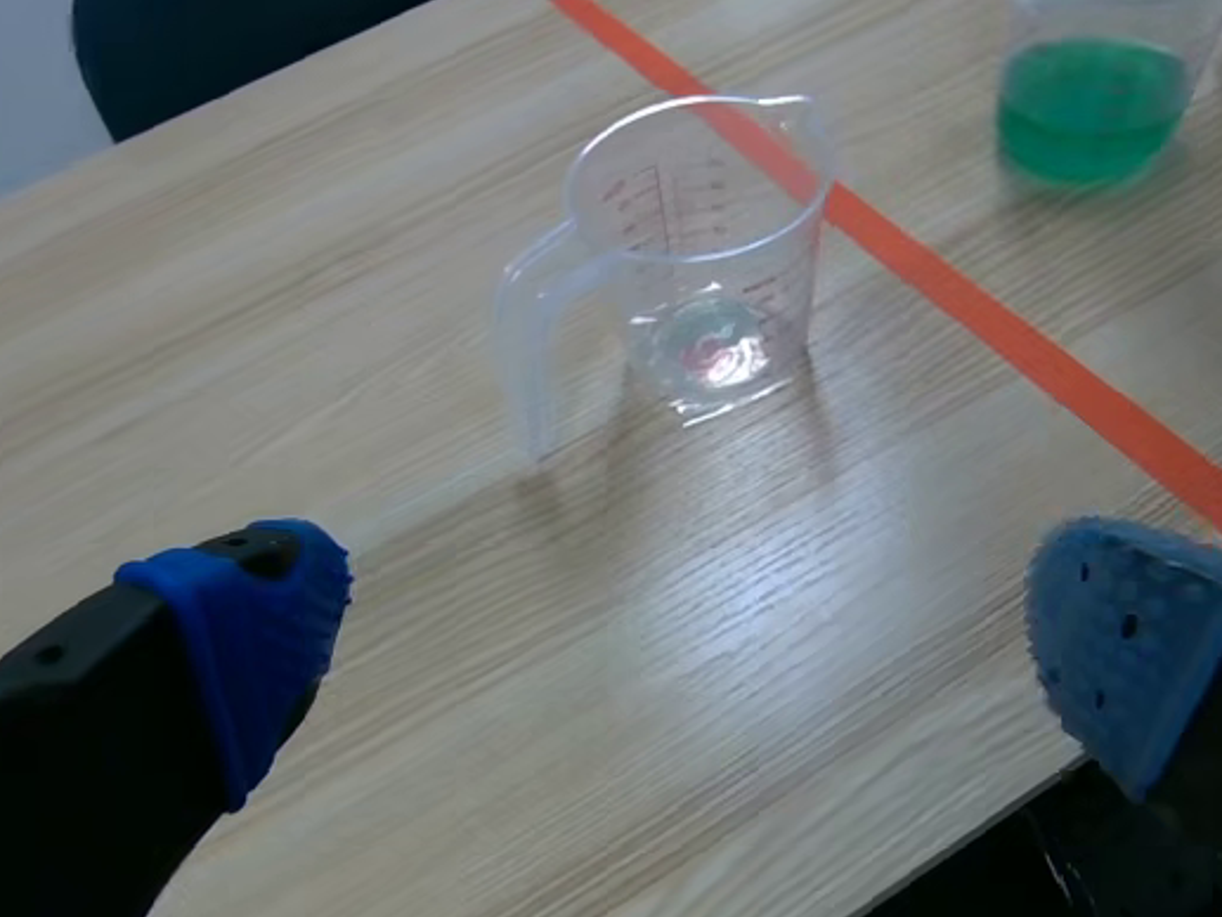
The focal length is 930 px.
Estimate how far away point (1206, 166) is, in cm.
39.8
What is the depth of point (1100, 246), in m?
0.38
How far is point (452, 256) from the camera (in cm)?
45.2
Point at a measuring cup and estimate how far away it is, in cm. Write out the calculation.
Position in the image: (726, 263)
Opposite edges: (497, 306), (818, 228)
Span in the image = sqrt((818 - 497)^2 + (306 - 228)^2) = 330 px
Actual span ≈ 11.0 cm
Depth = focal length * actual span / span in the image = 930 * 11.0 / 330 = 31.0 cm
